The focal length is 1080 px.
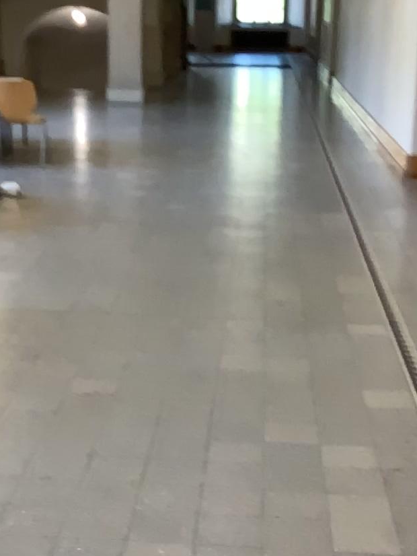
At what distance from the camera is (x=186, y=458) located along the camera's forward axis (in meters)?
3.72

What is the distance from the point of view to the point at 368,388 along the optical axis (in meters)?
4.41

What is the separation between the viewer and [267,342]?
4937 millimetres

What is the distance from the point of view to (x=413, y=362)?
15.4 feet

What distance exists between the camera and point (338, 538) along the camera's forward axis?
3175mm

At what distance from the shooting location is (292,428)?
400cm

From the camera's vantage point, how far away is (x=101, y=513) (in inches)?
130
